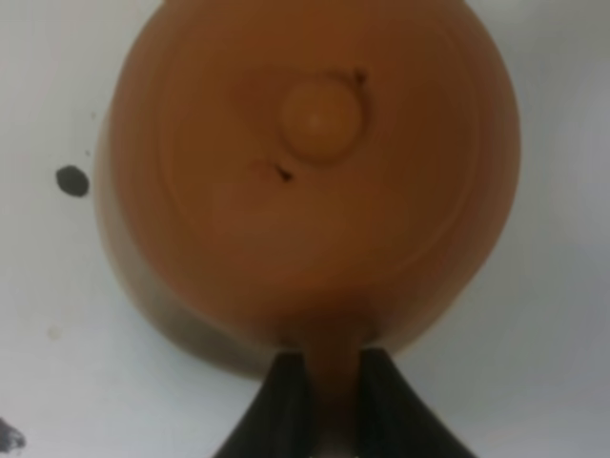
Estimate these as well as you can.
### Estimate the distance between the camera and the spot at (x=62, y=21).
Depth: 18.1 centimetres.

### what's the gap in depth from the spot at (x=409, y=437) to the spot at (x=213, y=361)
8.5 centimetres more distance.

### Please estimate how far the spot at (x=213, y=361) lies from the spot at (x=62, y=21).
About 11.4 centimetres apart.

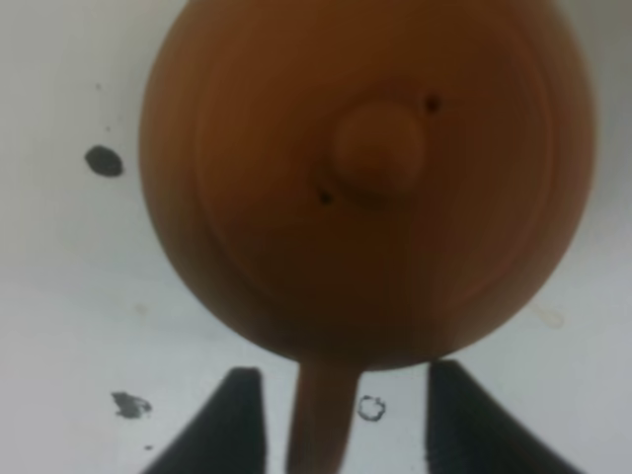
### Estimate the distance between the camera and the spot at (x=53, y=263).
Depth: 17.9 centimetres.

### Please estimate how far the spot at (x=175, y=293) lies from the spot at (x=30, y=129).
About 6.2 centimetres apart.

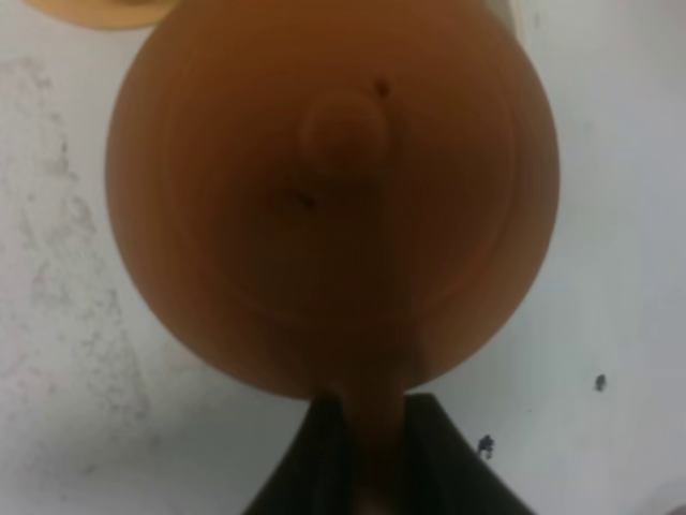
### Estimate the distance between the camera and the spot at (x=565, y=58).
Depth: 28.6 centimetres.

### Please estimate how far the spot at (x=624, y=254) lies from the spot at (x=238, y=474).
About 20.6 centimetres apart.

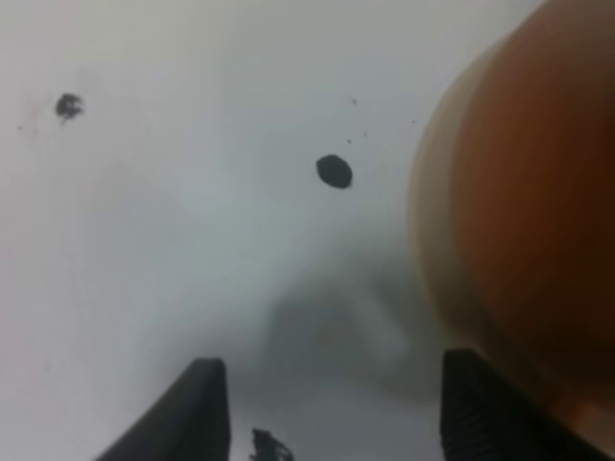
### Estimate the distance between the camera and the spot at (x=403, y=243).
Depth: 15.4 centimetres.

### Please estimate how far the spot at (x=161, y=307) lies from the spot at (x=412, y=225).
About 6.9 centimetres apart.

